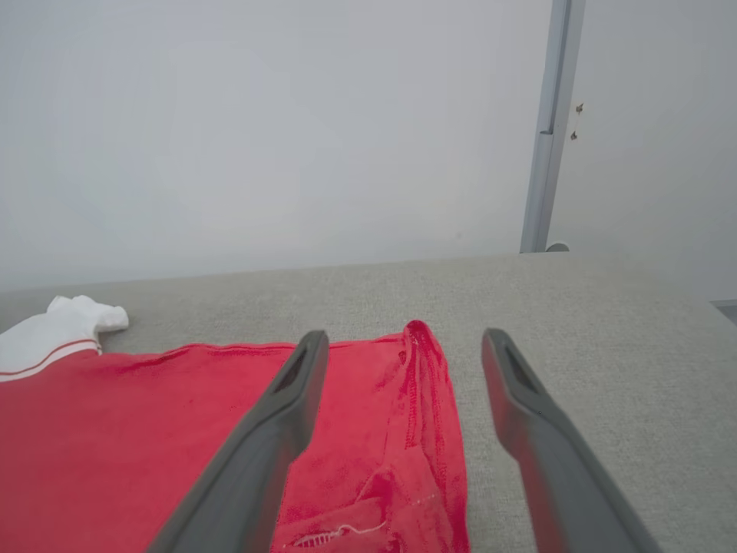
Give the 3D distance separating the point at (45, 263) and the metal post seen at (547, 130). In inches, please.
32.1 inches
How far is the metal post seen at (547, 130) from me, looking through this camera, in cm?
Somewhere near 53.4 centimetres.
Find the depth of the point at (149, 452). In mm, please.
It's roughly 248 millimetres from the lens.
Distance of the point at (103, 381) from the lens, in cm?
It's roughly 30.5 centimetres from the lens.
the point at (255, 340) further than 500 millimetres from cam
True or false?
false
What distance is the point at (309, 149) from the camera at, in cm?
That's 54.0 centimetres.
